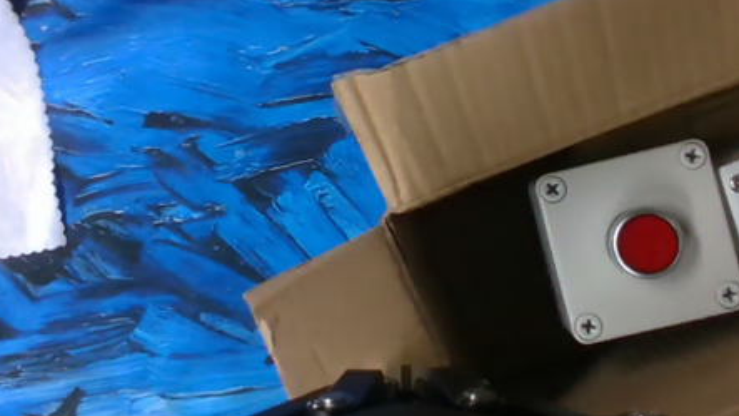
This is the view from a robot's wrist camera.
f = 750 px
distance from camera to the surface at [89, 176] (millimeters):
444
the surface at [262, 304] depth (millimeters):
261
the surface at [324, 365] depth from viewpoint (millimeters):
262
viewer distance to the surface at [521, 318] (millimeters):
398
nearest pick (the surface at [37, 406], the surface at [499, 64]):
surface at [499, 64]
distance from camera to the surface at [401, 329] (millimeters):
269
